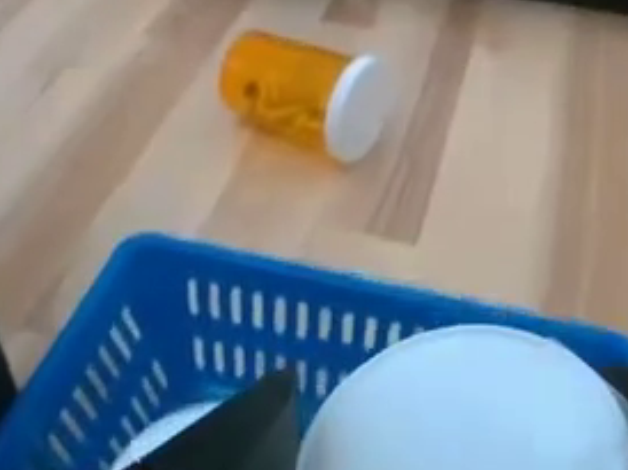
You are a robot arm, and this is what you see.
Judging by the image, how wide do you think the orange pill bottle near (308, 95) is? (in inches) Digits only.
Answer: 1.7
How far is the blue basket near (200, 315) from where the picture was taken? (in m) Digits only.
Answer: 0.234
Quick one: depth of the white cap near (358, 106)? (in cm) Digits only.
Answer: 32.2
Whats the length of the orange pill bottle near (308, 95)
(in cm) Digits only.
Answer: 7.9
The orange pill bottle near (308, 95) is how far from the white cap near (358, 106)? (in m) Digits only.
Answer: 0.022
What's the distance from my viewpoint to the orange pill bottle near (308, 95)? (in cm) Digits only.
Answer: 32.2
